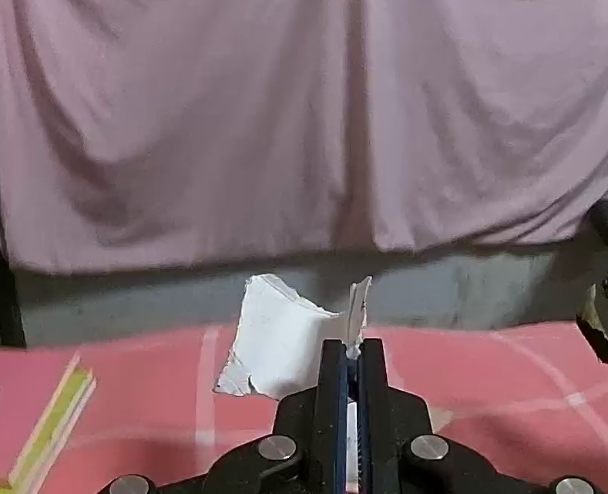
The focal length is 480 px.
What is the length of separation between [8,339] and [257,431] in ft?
3.548

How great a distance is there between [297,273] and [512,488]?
1.001 meters

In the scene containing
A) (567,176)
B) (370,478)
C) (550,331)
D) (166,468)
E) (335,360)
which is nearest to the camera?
(370,478)

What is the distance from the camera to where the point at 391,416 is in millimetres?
90

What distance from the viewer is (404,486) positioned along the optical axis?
0.072 metres

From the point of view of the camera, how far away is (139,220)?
0.963 metres

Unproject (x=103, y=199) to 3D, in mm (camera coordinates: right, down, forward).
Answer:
(-421, -97, 929)

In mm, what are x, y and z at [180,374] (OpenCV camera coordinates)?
(-74, 76, 269)

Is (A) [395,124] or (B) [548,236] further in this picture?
(B) [548,236]

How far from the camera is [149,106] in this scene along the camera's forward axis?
2.917 ft

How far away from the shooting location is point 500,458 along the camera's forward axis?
0.202 meters

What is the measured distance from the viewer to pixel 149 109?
89.1 centimetres

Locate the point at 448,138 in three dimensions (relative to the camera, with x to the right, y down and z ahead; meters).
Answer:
(0.308, -0.234, 0.970)

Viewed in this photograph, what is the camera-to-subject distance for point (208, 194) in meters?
0.966

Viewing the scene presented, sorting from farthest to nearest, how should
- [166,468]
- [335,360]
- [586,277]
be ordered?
[586,277], [166,468], [335,360]

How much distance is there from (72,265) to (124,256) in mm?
124

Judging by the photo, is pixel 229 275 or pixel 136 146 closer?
pixel 136 146

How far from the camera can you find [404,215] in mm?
1004

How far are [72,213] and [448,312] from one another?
91.6cm

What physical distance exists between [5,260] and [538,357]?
1.023 meters

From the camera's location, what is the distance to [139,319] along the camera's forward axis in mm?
1067

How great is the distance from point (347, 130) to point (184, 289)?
503 millimetres

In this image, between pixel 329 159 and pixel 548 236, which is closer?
pixel 329 159
